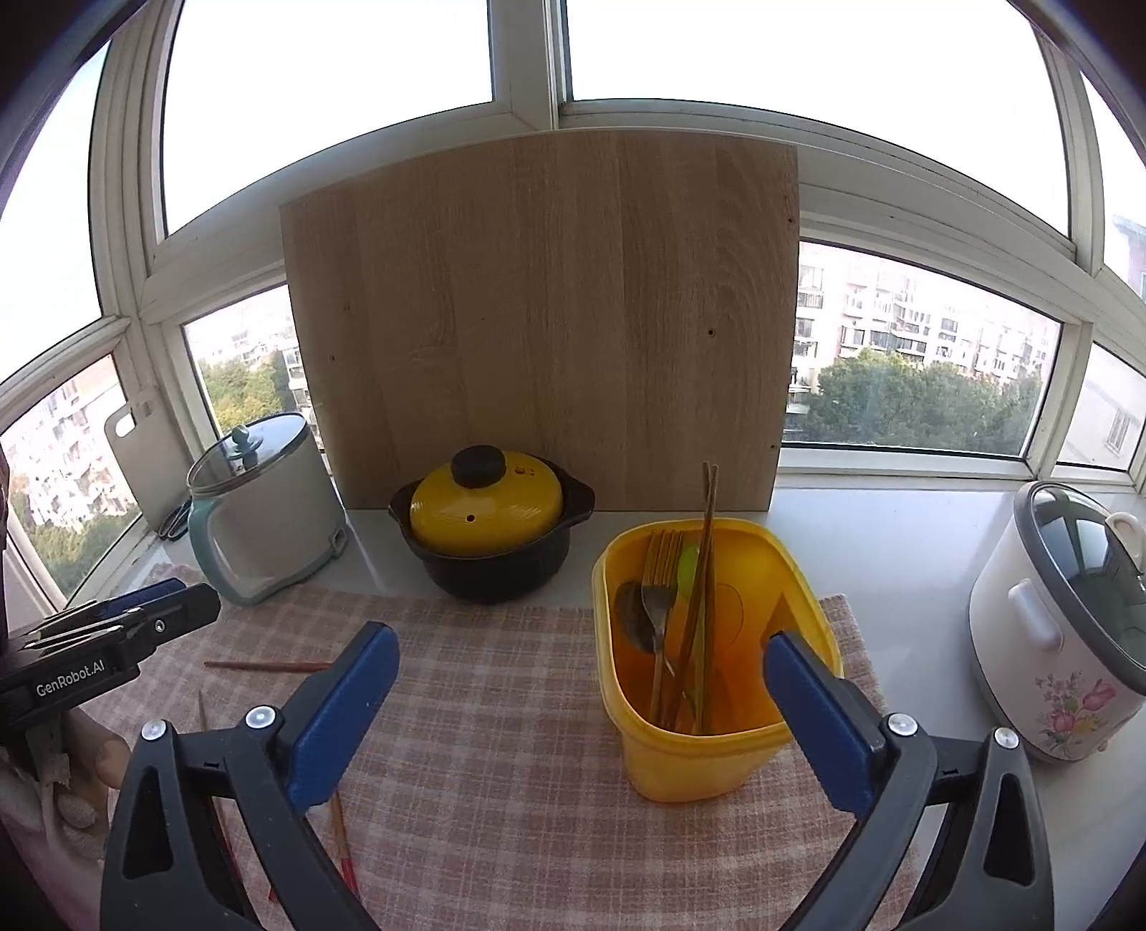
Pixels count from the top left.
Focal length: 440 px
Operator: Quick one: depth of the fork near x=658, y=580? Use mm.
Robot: 273 mm
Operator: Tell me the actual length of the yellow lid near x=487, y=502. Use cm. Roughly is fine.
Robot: 14 cm
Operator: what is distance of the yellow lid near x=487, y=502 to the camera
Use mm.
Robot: 369 mm
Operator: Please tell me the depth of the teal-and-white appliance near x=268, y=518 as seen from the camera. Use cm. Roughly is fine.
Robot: 38 cm
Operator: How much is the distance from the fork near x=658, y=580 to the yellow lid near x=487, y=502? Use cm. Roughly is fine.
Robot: 17 cm
